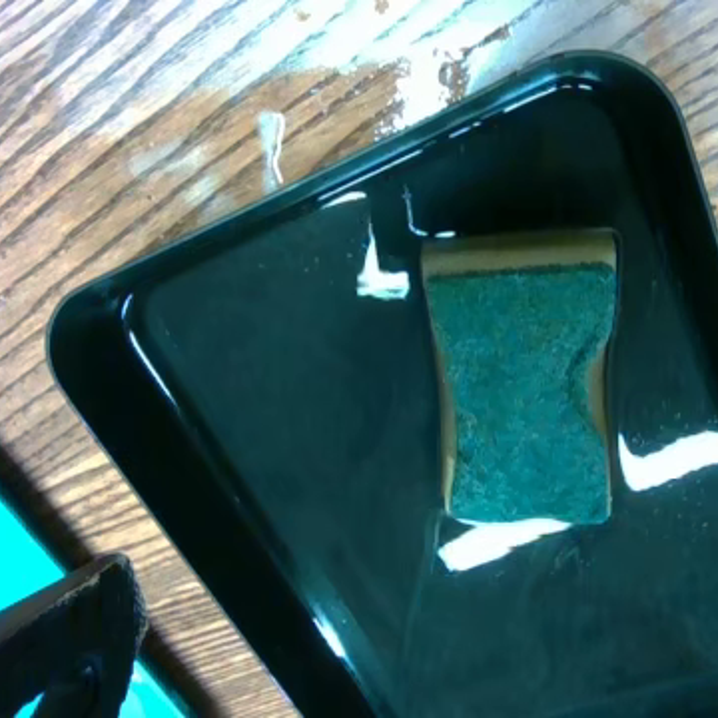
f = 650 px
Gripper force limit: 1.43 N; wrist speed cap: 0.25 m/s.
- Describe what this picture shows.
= A green and yellowish sponge lies in a shiny black tray on a wood-grain surface, with a dark gripper part and something bright turquoise at the lower left.
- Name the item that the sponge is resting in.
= a black tray
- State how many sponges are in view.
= one
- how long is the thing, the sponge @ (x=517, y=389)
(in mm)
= 90
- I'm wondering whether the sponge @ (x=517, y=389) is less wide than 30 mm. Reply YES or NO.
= NO.
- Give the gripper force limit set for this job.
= 1.43 N
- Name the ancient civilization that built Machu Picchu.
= the Inca
